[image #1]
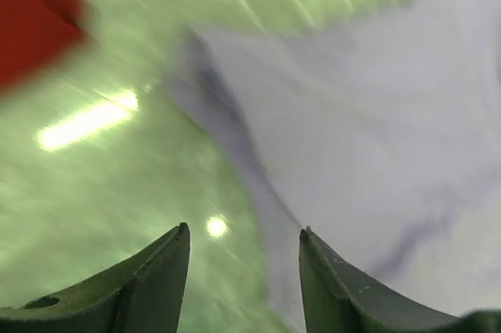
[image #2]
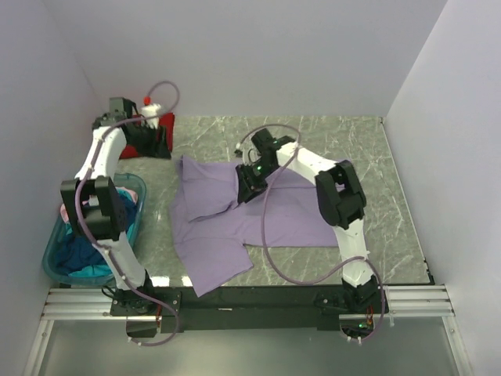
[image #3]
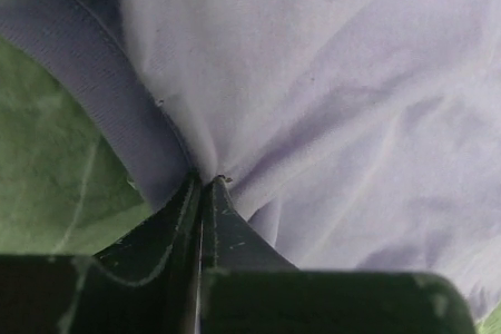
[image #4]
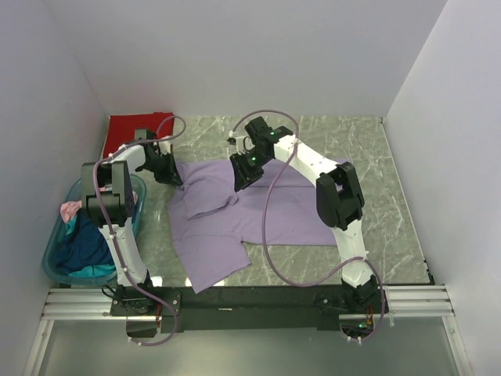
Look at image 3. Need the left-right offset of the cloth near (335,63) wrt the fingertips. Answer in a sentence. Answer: Laterally, the cloth near (335,63) lies away from the gripper tips by 4.6 centimeters to the right.
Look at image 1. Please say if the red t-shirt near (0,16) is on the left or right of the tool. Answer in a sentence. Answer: To line up with the red t-shirt near (0,16), the gripper must shift left.
